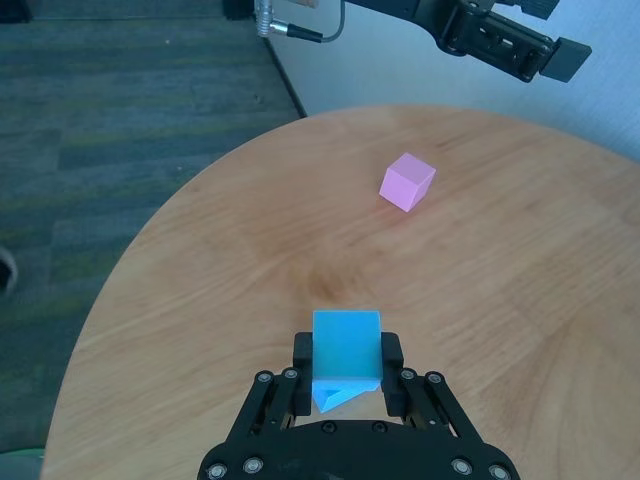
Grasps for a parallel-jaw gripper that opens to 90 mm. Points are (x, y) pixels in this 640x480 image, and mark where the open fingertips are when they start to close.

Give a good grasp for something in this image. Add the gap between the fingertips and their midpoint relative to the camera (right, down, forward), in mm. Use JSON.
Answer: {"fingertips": [[379, 174], [430, 205]], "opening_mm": 52, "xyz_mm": [73, -45, 338]}

